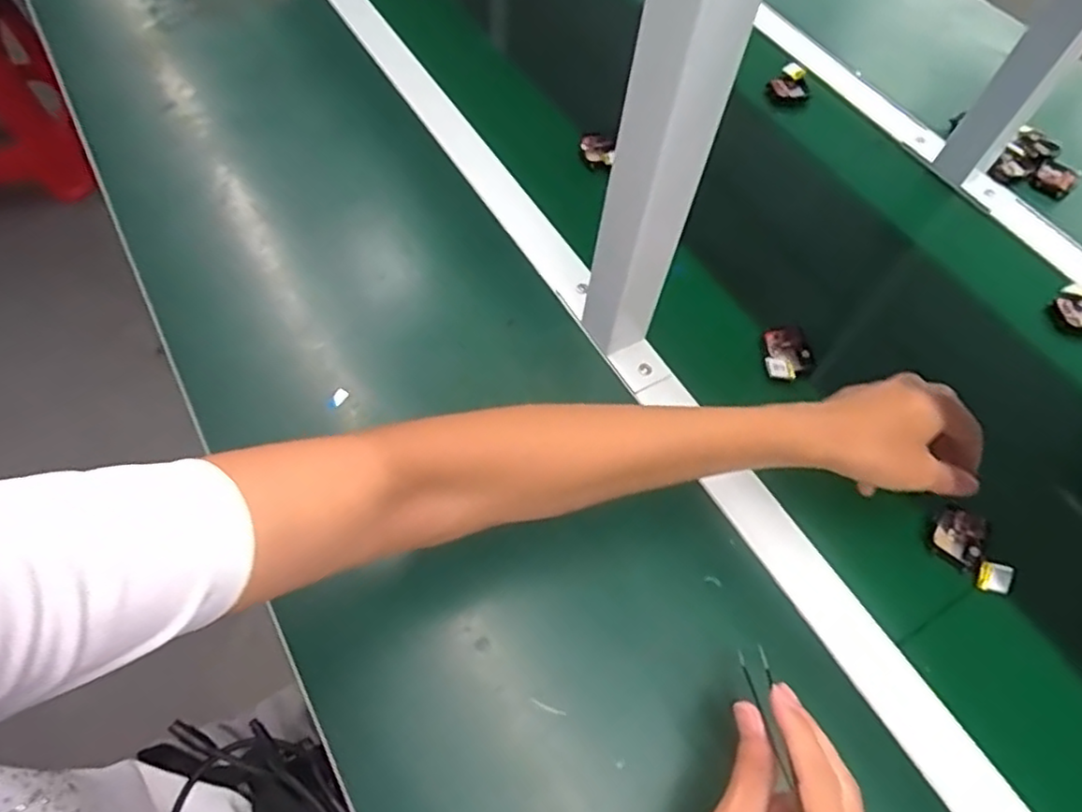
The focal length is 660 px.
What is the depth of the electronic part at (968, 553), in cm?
46.7
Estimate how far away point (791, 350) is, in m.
0.539
